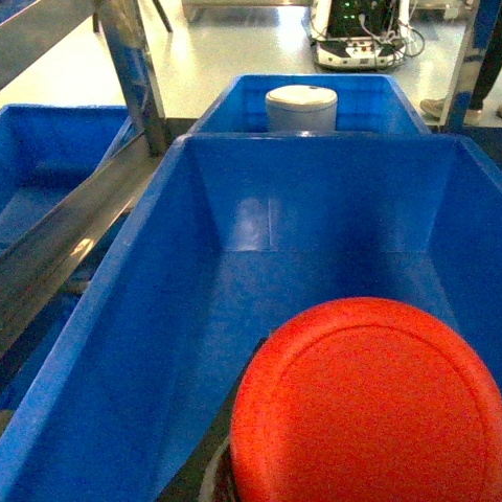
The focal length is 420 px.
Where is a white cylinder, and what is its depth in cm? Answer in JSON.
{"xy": [301, 108], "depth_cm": 80.6}
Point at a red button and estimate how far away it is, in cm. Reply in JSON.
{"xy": [370, 404], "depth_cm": 6.1}
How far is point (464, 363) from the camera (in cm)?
6.4
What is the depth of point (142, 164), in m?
0.922
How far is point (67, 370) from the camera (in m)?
0.230
